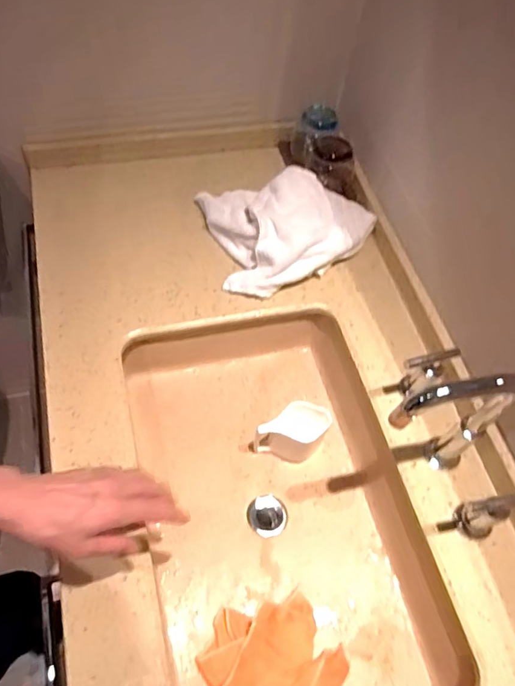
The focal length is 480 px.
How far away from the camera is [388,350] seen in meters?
0.784

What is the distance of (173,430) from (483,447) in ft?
1.541

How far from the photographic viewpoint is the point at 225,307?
2.605 ft

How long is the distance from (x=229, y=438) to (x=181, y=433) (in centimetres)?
8.0

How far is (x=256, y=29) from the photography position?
1103mm

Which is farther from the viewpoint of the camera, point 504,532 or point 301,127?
point 301,127

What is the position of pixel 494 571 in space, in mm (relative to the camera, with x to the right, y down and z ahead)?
(298, 291, 595)

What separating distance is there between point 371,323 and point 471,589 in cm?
41.6

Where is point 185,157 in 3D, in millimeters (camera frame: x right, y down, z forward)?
(-144, -352, 1004)

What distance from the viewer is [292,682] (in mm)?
558

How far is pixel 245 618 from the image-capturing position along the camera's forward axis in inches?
24.06

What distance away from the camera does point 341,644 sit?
618mm

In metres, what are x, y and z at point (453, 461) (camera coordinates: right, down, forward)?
(0.269, 0.168, 0.673)

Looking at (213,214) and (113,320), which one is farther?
(213,214)

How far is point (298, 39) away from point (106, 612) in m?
1.138

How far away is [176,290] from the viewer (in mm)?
804

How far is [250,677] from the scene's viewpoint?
0.557 meters

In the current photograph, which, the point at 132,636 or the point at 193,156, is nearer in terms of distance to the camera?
the point at 132,636

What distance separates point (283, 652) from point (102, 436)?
1.233 feet

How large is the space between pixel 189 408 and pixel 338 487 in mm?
276

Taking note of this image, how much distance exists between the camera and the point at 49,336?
727mm

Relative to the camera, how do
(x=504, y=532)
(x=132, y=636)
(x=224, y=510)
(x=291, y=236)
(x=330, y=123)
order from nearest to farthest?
1. (x=132, y=636)
2. (x=504, y=532)
3. (x=224, y=510)
4. (x=291, y=236)
5. (x=330, y=123)

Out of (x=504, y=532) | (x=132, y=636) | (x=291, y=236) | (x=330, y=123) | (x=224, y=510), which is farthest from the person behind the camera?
(x=330, y=123)
